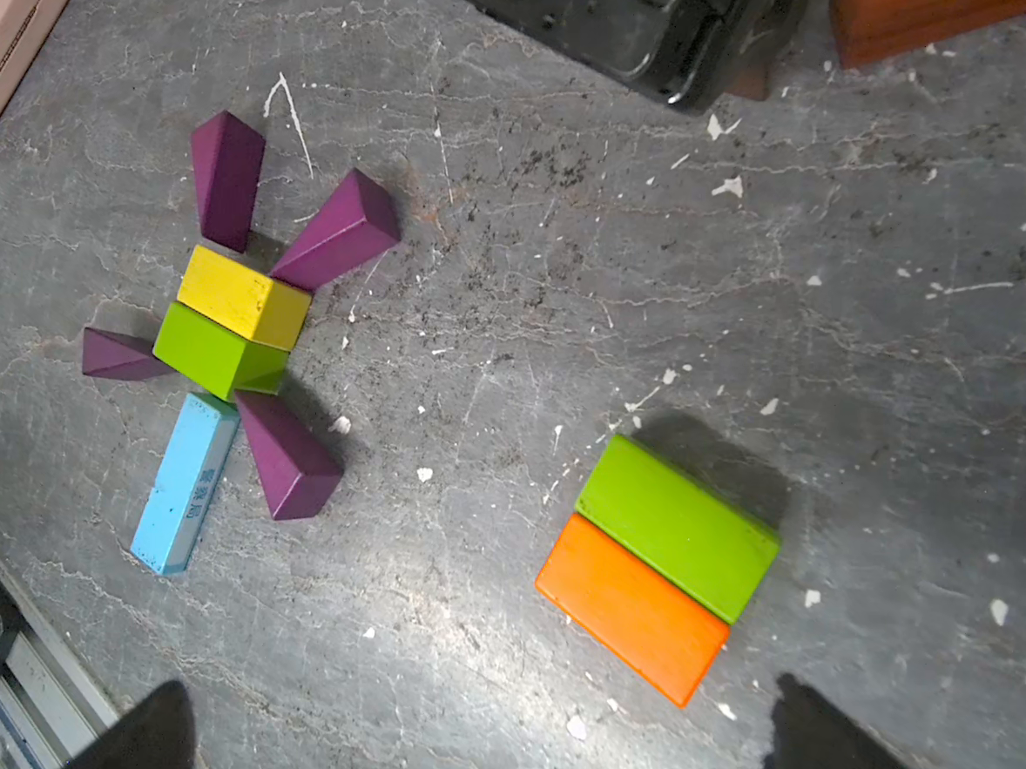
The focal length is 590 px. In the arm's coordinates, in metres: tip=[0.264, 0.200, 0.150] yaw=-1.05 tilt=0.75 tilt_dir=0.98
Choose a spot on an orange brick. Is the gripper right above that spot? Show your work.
Orange brick: pixel (629, 608)
Where the gripper would land: (624, 601)
Offset right in the picture ≈ 0.001 m
Offset up in the picture ≈ -0.002 m
Picture right, in the arm's axes = (cos(yaw), sin(yaw)) = (cos(-1.05), sin(-1.05)) = (0.498, -0.867)
Picture up, in the arm's axes = (-sin(yaw), cos(yaw)) = (0.867, 0.498)
Move = offset right * picture right + offset up * picture up = 0.001 * (0.498, -0.867) + (-0.002) * (0.867, 0.498) = (-0.001, -0.002) m
New position = tip + move = (0.264, 0.200) + (-0.001, -0.002) = (0.263, 0.198) m
Distance to move = sqrt((-0.001)^2 + (-0.002)^2) = 0.002 m
Lined up (within 0.02 m)? 0.002 < 0.02, so yes
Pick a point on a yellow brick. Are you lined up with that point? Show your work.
Yellow brick: pixel (243, 299)
Where the gripper would land: (624, 601)
Offset right in the picture ≈ -0.176 m
Offset up in the picture ≈ 0.118 m
Picture right, in the arm's axes = (cos(yaw), sin(yaw)) = (cos(-1.05), sin(-1.05)) = (0.498, -0.867)
Picture up, in the arm's axes = (-sin(yaw), cos(yaw)) = (0.867, 0.498)
Move = offset right * picture right + offset up * picture up = -0.176 * (0.498, -0.867) + 0.118 * (0.867, 0.498) = (0.015, 0.211) m
New position = tip + move = (0.264, 0.200) + (0.015, 0.211) = (0.279, 0.411) m
Distance to move = sqrt(0.015^2 + 0.211^2) = 0.212 m
Lined up (within 0.02 m)? 0.212 >= 0.02, so no
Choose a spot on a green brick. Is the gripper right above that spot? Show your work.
Green brick: pixel (218, 351)
Where the gripper would land: (624, 601)
Offset right in the picture ≈ -0.191 m
Offset up in the picture ≈ 0.096 m
Picture right, in the arm's axes = (cos(yaw), sin(yaw)) = (cos(-1.05), sin(-1.05)) = (0.498, -0.867)
Picture up, in the arm's axes = (-sin(yaw), cos(yaw)) = (0.867, 0.498)
Move = offset right * picture right + offset up * picture up = -0.191 * (0.498, -0.867) + 0.096 * (0.867, 0.498) = (-0.012, 0.213) m
New position = tip + move = (0.264, 0.200) + (-0.012, 0.213) = (0.252, 0.413) m
Distance to move = sqrt((-0.012)^2 + 0.213^2) = 0.213 m
Lined up (within 0.02 m)? 0.213 >= 0.02, so no
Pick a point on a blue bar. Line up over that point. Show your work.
Blue bar: pixel (187, 484)
Where the gripper would land: (624, 601)
Offset right in the picture ≈ -0.224 m
Offset up in the picture ≈ 0.037 m
Picture right, in the arm's axes = (cos(yaw), sin(yaw)) = (cos(-1.05), sin(-1.05)) = (0.498, -0.867)
Picture up, in the arm's axes = (-sin(yaw), cos(yaw)) = (0.867, 0.498)
Move = offset right * picture right + offset up * picture up = -0.224 * (0.498, -0.867) + 0.037 * (0.867, 0.498) = (-0.079, 0.213) m
New position = tip + move = (0.264, 0.200) + (-0.079, 0.213) = (0.185, 0.413) m
Distance to move = sqrt((-0.079)^2 + 0.213^2) = 0.227 m
Lined up before the move (within 0.02 m)? 0.227 >= 0.02, so no
